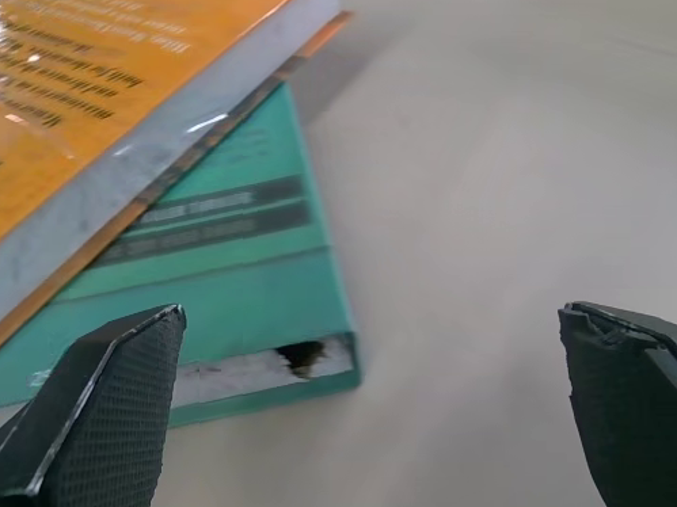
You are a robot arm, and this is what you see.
estimated depth of the book at pixel (x=60, y=105)	0.164m.
the spot at (x=172, y=34) depth from viewpoint	0.187m.
viewer distance to the spot at (x=2, y=79)	0.176m.
further back: the spot at (x=34, y=250) or the spot at (x=281, y=198)	The spot at (x=281, y=198).
the spot at (x=272, y=334) depth (from camera)	0.136m.
the spot at (x=445, y=336) depth value	0.150m.
